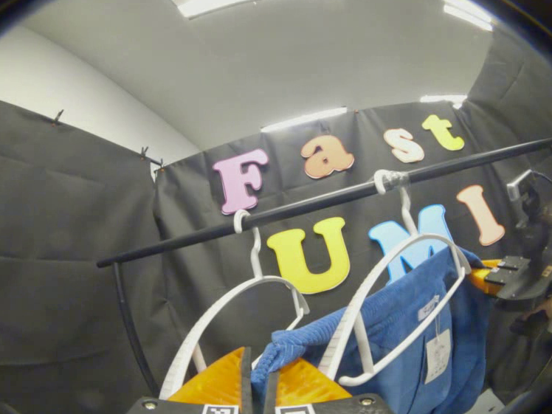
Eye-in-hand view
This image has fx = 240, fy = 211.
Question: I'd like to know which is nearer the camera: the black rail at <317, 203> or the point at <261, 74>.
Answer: The black rail at <317, 203>

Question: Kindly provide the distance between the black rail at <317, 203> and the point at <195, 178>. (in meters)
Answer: 1.065 m

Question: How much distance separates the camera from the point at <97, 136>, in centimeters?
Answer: 93.9 cm

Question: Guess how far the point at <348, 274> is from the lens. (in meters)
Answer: 0.806 m

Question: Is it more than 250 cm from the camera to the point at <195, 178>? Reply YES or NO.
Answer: NO

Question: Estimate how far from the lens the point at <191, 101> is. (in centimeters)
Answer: 209.9 cm

